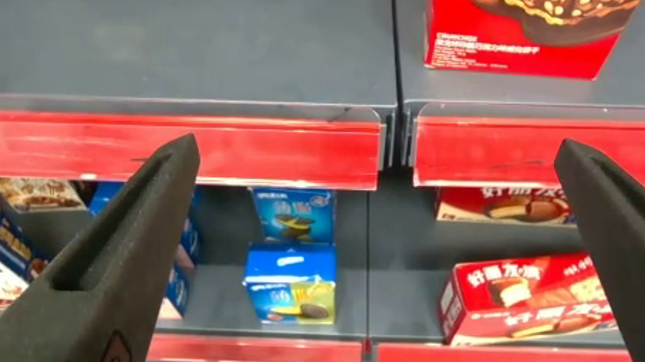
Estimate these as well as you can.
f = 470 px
Does the spot at x=563, y=81 lie farther from the camera than the spot at x=139, y=335? Reply YES or NO.
YES
Between the spot at x=219, y=104 and the spot at x=580, y=22, how far is it? Roughly is fine. Reply in plain English.
Straight line: 19 centimeters.
So how much further back is the spot at x=85, y=84 than the spot at x=580, y=22, then? Roughly is fine. Reply in plain English.
by 5 centimeters
Is the spot at x=182, y=171 farther from the camera than the spot at x=219, y=104? Reply YES or NO.
NO
How far away from the viewer does the spot at x=16, y=154 sit? Roughly is fine. Reply in plain English.
27 centimeters, roughly.
Calculate the distance from the spot at x=182, y=171 to the spot at x=16, y=154. Roughly is fine. Reply in plain English.
About 22 centimeters.
